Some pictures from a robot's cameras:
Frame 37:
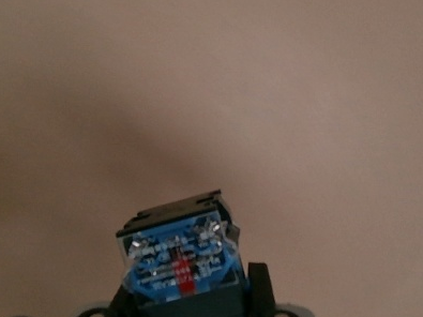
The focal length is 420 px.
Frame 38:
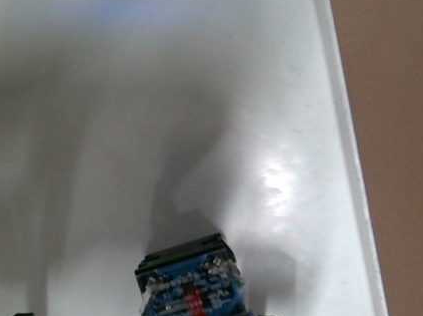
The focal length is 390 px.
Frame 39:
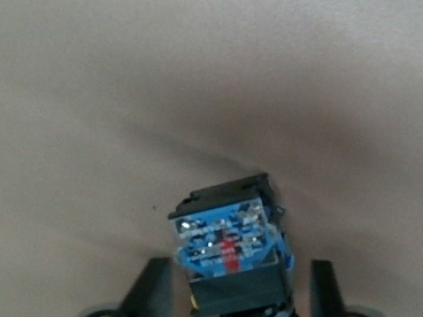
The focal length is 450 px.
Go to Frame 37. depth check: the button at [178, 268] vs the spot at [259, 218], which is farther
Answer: spot at [259, 218]
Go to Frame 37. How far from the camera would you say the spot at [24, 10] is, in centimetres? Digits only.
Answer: 43.0
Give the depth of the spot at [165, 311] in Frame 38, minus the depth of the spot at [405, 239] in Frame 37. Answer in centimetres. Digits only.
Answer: -32.2
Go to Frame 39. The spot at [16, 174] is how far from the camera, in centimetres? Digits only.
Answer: 19.2
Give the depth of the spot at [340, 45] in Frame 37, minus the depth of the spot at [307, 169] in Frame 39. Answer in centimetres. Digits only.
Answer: 25.8
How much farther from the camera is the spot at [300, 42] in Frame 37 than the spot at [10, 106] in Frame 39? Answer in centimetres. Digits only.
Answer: 24.2
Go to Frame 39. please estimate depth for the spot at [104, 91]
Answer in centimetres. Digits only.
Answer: 17.4
